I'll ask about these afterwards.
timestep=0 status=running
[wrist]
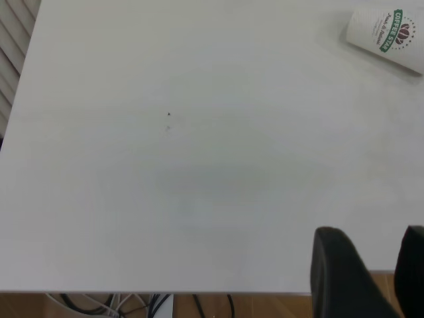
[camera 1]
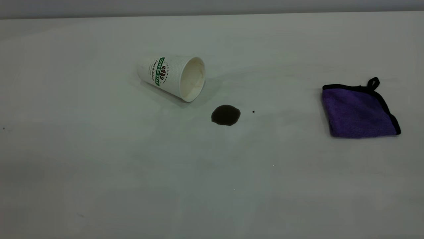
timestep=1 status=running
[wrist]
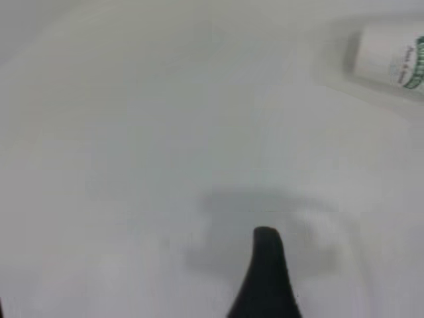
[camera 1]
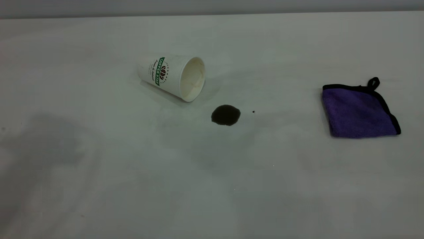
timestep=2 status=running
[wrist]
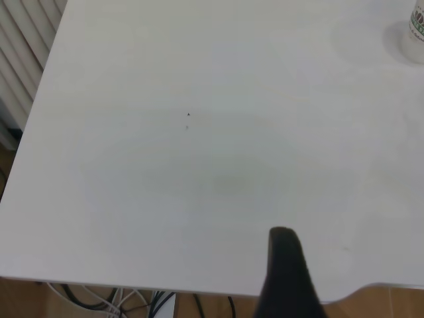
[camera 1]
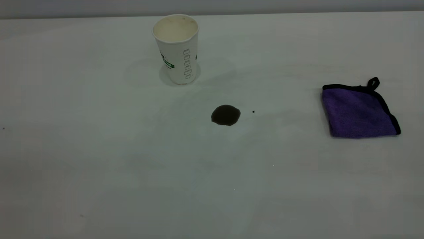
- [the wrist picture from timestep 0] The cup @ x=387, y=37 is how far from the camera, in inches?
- 21.7 inches
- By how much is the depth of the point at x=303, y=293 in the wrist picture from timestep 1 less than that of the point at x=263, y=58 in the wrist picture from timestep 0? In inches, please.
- 20.6 inches
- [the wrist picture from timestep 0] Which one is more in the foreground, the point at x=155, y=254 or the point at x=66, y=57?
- the point at x=155, y=254
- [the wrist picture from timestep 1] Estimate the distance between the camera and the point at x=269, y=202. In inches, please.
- 19.0 inches
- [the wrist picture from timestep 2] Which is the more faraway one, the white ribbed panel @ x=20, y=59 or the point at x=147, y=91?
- the white ribbed panel @ x=20, y=59
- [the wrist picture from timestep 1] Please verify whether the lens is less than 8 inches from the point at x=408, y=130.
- no
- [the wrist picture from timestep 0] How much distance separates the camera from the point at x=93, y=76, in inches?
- 24.1 inches
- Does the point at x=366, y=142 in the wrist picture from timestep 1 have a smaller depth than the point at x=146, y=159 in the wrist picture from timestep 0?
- yes
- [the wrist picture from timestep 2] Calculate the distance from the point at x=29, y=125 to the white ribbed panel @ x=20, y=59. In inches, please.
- 17.8 inches
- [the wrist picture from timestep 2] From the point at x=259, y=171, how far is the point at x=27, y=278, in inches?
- 12.4 inches
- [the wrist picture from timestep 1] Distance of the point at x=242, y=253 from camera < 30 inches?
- yes
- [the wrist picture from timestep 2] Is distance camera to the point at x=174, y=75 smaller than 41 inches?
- yes
